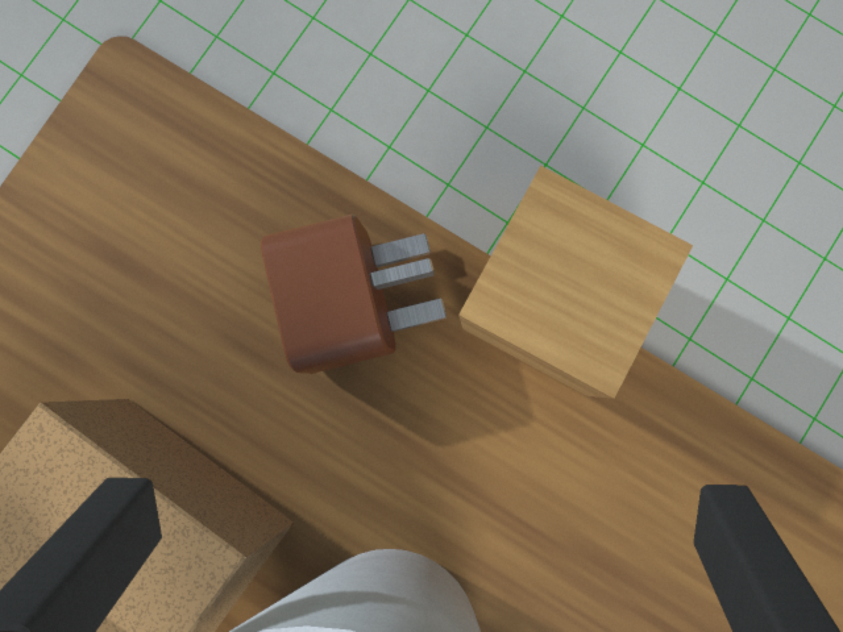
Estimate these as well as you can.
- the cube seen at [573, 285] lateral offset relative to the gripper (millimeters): 34 to the right
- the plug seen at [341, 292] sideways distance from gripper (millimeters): 31 to the left
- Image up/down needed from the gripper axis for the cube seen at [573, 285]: up
